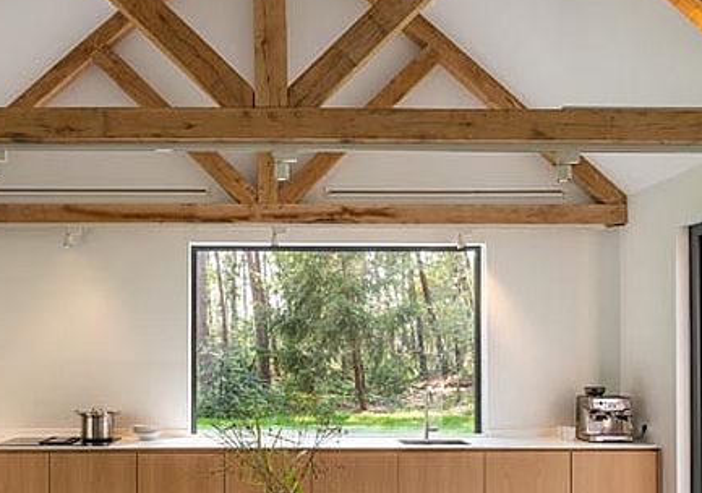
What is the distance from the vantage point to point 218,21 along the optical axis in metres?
6.29

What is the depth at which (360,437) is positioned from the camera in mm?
7300

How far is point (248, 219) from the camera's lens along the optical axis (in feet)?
22.6

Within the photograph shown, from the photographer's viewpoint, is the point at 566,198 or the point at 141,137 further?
the point at 566,198

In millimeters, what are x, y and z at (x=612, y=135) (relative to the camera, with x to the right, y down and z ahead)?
(1180, -503, 4592)

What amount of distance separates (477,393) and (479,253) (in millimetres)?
1055

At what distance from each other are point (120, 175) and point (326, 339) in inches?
78.1

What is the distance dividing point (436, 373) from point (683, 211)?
2192mm

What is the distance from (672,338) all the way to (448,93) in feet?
7.32

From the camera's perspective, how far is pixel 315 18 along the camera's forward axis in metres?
6.34

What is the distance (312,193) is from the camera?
7.12 metres

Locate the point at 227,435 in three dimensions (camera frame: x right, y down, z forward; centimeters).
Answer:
(-90, 138, 702)

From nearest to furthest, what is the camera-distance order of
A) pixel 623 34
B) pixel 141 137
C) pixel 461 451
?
1. pixel 141 137
2. pixel 623 34
3. pixel 461 451

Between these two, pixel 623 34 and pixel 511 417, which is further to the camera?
pixel 511 417

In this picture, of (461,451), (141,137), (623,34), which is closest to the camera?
(141,137)

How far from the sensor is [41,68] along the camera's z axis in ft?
20.8

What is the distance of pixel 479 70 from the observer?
673 centimetres

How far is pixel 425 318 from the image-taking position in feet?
24.7

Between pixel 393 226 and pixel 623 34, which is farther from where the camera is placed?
pixel 393 226

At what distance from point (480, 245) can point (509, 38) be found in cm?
183

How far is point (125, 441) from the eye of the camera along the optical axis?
6735 millimetres

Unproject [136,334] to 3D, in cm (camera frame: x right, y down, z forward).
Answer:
(-159, 65, 711)

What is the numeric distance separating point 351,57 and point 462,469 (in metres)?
3.15
